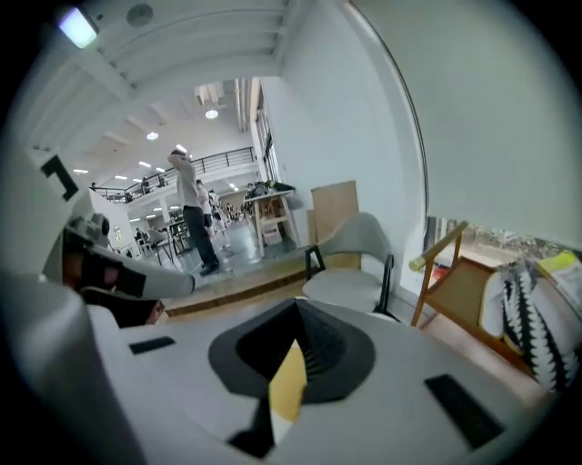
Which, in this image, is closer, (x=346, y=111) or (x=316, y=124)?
(x=346, y=111)

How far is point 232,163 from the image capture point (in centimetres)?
617.5

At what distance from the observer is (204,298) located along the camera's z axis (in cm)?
120.2

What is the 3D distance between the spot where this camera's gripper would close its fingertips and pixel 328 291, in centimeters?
69.8

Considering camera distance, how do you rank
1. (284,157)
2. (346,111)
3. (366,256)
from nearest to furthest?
(346,111) → (366,256) → (284,157)

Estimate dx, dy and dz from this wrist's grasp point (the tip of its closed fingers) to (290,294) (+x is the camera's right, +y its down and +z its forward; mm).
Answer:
(-37, 541, 1141)

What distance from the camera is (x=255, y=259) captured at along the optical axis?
173.7 cm

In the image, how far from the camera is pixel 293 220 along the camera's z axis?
5.590 feet

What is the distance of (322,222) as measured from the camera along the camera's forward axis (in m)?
1.354

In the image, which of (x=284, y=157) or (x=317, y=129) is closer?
(x=317, y=129)

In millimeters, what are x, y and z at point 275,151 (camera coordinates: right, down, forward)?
(-408, -1665, 2554)

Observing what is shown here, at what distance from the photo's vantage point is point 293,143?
1.609 meters

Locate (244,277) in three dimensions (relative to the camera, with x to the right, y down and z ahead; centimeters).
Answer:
(-59.3, 52.3, 150.8)

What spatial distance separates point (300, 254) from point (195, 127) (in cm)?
781.4

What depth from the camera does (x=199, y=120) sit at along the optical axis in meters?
4.736

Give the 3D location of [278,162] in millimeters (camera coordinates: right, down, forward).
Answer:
(-317, -1366, 2479)

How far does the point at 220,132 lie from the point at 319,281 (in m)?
8.040

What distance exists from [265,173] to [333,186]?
5.807 m

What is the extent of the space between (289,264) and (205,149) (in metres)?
7.242

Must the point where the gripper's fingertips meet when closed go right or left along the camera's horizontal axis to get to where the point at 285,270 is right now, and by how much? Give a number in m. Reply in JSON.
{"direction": "left", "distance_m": 0.095}

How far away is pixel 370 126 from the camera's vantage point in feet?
1.887

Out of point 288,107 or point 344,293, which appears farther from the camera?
point 288,107

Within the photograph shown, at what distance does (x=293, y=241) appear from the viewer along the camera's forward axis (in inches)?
85.47

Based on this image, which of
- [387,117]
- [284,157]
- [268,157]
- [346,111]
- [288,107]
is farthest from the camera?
[268,157]

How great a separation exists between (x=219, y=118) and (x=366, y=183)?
811.6 centimetres

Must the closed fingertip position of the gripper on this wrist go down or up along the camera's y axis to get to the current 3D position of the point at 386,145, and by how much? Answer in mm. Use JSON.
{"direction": "up", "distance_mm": 479}

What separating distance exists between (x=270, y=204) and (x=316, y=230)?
1.101m
